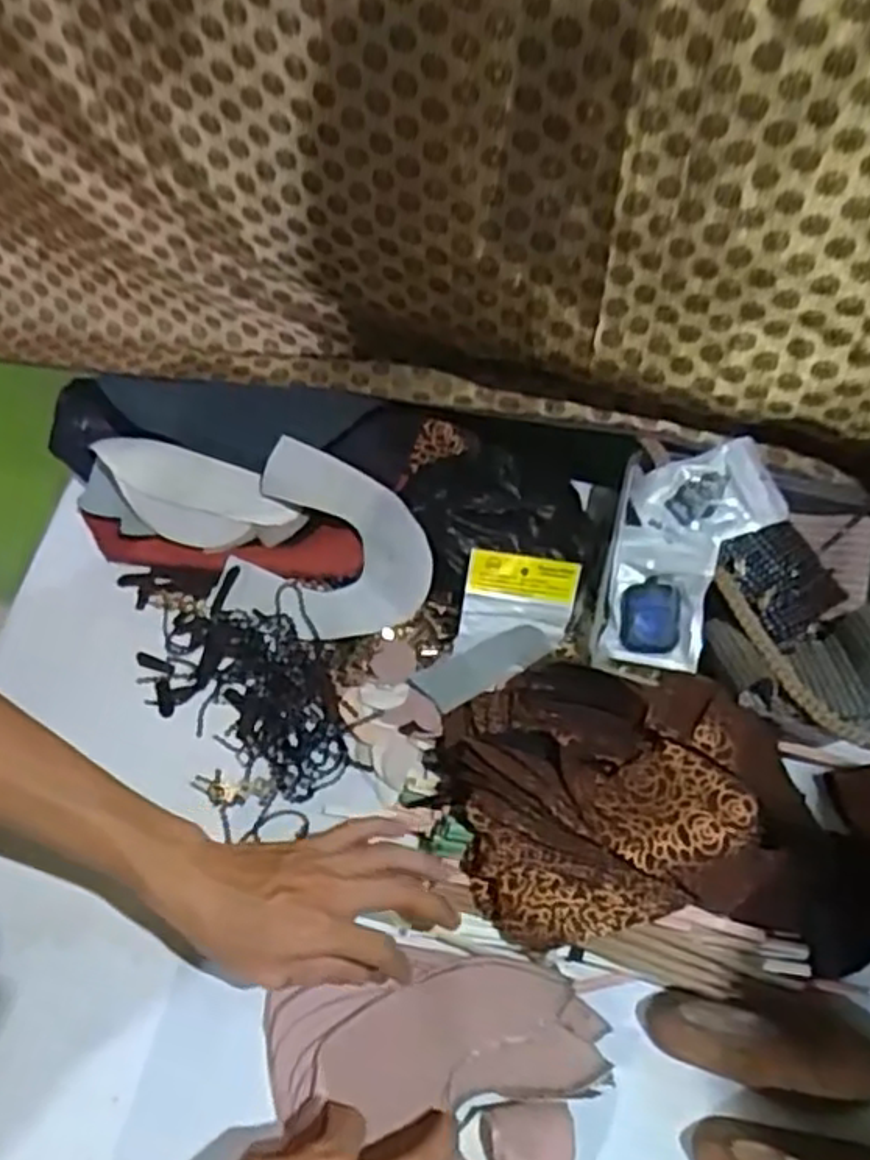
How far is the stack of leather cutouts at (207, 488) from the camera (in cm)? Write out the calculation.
Edges: (91, 471), (303, 526)
Actual span ~ 17.8 cm
Apparent span = sqrt((303 - 91)**2 + (526 - 471)**2) = 219 px
Focal length ~ 890 px
Depth = focal length * actual span / apparent span = 890 * 17.8 / 219 = 72.3 cm
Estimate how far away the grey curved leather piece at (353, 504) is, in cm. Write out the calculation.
Edges: (235, 556), (408, 622)
Actual span ~ 14.3 cm
Apparent span = sqrt((408 - 235)**2 + (622 - 556)**2) = 185 px
Depth = focal length * actual span / apparent span = 890 * 14.3 / 185 = 68.8 cm
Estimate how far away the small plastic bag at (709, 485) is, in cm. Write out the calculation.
Edges: (636, 521), (771, 476)
Actual span ~ 10.5 cm
Apparent span = sqrt((771 - 636)**2 + (521 - 476)**2) = 142 px
Depth = focal length * actual span / apparent span = 890 * 10.5 / 142 = 65.8 cm
